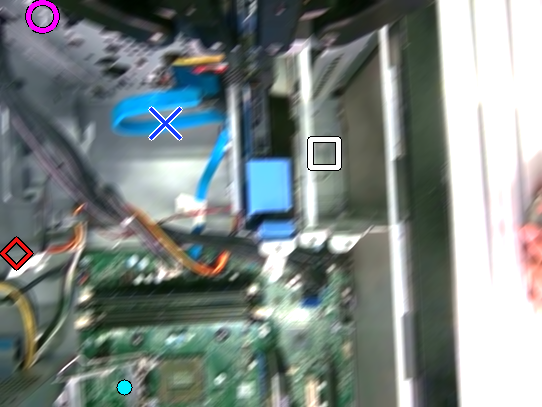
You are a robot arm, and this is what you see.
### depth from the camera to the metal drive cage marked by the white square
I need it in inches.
12.9 inches

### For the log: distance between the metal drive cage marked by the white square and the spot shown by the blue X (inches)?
6.7 inches

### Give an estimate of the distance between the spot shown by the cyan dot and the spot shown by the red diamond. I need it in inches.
6.3 inches

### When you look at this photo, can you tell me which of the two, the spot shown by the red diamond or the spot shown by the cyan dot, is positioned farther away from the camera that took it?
The spot shown by the cyan dot

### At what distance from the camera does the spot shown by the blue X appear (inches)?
8.1 inches

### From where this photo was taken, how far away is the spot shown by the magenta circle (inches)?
7.7 inches

